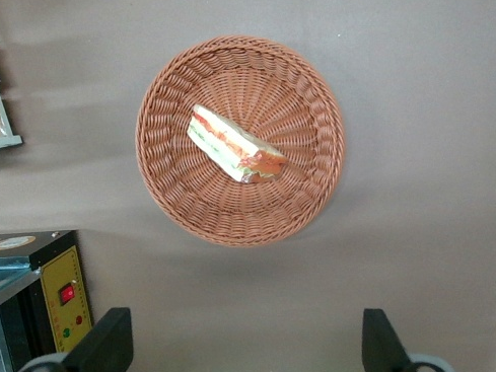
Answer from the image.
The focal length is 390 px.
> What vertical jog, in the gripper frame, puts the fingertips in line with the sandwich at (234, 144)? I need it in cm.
5.2 centimeters up
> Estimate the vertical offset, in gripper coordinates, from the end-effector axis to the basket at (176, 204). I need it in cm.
4.0 centimeters down
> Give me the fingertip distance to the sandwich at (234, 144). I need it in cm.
35.0 centimeters
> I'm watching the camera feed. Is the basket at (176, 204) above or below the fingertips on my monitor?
above
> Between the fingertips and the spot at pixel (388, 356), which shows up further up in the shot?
the fingertips
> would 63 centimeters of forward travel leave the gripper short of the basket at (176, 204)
no
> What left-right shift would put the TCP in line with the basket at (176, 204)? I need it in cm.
13.7 centimeters to the left
